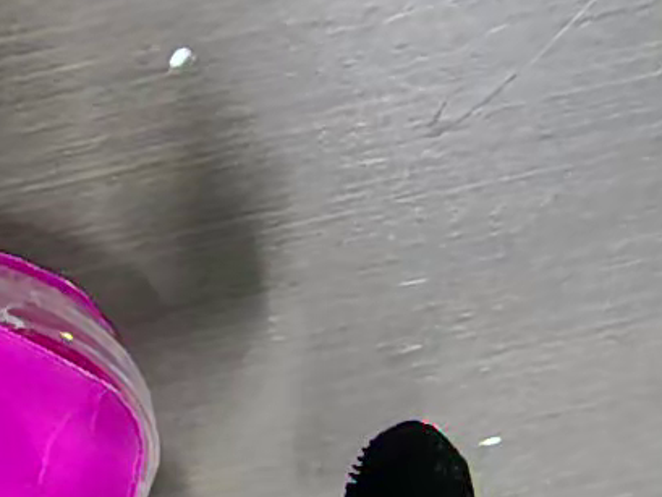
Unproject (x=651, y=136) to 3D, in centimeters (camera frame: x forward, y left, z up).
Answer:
(15.5, -4.9, 1.7)

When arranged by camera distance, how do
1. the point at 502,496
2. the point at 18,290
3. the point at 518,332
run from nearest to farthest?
the point at 18,290 < the point at 518,332 < the point at 502,496

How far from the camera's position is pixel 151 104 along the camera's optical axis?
0.123 m

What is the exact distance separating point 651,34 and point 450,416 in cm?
8.3

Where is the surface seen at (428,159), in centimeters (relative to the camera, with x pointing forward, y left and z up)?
(14.4, -1.4, 1.3)

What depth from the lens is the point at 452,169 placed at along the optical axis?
147mm

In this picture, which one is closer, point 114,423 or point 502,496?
point 114,423

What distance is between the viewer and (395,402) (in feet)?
0.594

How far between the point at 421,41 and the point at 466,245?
0.041 meters

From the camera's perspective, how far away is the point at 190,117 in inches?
4.95

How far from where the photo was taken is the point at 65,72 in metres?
0.115

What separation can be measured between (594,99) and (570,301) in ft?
0.144

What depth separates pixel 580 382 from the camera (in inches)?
7.67

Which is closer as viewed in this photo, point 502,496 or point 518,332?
point 518,332

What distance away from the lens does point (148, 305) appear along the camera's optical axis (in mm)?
145

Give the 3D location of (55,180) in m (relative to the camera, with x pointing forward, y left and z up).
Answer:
(0.125, 0.040, 0.010)

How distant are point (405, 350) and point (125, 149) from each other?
7.1 cm

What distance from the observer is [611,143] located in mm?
154

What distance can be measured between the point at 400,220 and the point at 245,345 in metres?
0.035

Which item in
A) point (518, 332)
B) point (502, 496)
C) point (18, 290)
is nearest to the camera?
point (18, 290)

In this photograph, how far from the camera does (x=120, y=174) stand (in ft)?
0.419

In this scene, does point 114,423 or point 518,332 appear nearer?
point 114,423
